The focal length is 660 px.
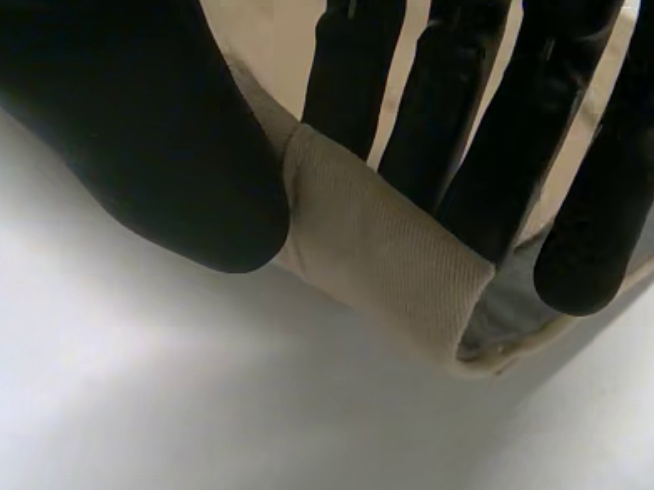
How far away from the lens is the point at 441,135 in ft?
0.456

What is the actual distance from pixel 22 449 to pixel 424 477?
3.70 inches

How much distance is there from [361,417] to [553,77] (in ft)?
0.320

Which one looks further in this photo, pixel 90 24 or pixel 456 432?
pixel 456 432

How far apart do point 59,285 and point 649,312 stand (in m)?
0.203

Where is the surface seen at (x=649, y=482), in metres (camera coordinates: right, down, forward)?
(0.096, 0.071, 0.184)

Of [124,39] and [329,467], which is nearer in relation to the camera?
[124,39]

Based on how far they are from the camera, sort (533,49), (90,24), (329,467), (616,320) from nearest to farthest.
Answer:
(90,24)
(533,49)
(329,467)
(616,320)

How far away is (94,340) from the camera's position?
6.50 inches

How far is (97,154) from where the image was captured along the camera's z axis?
0.244 ft

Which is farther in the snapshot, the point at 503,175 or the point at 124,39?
the point at 503,175

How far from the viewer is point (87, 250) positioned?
0.602ft

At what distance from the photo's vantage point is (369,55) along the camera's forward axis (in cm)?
15.0

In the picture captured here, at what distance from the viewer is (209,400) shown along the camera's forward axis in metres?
0.162

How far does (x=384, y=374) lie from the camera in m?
0.183

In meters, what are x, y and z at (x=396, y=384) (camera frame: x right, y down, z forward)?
(0.020, 0.039, 0.182)

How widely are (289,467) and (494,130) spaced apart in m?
0.091

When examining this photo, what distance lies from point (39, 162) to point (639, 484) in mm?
201

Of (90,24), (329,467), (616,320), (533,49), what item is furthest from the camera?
(616,320)

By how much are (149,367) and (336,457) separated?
0.168 ft

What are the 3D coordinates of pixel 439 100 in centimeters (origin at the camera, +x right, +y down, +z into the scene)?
(2.4, -3.0, 13.8)

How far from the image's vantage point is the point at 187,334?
0.570ft

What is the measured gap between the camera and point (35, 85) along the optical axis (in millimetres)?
68
